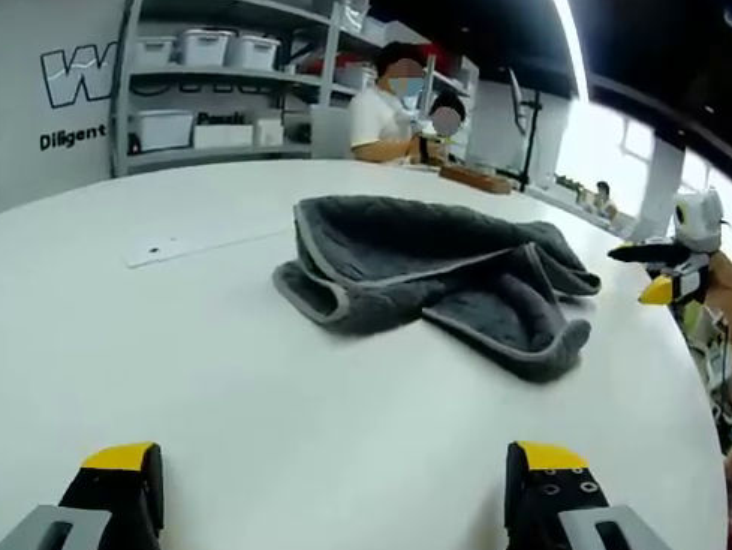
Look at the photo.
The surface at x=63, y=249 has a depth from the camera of 24.3 cm.
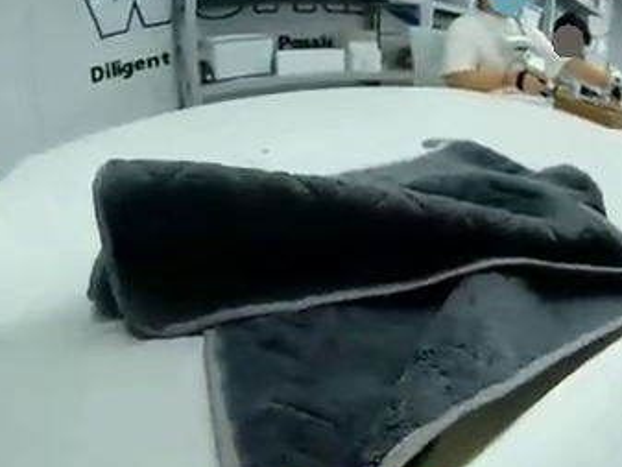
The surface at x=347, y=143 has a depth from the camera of 53.3 cm.
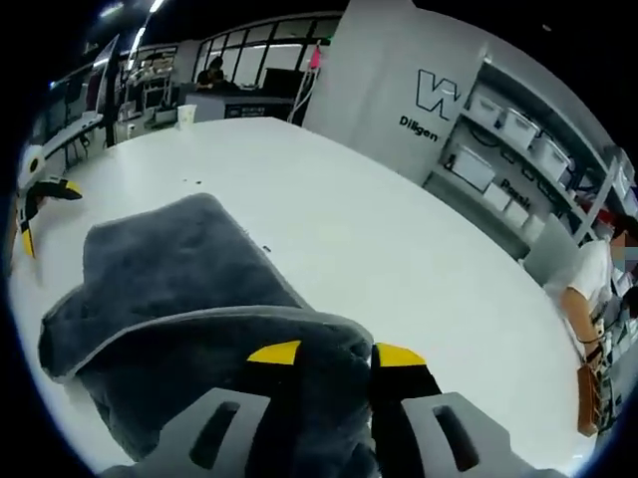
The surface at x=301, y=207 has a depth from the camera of 34.5 cm.
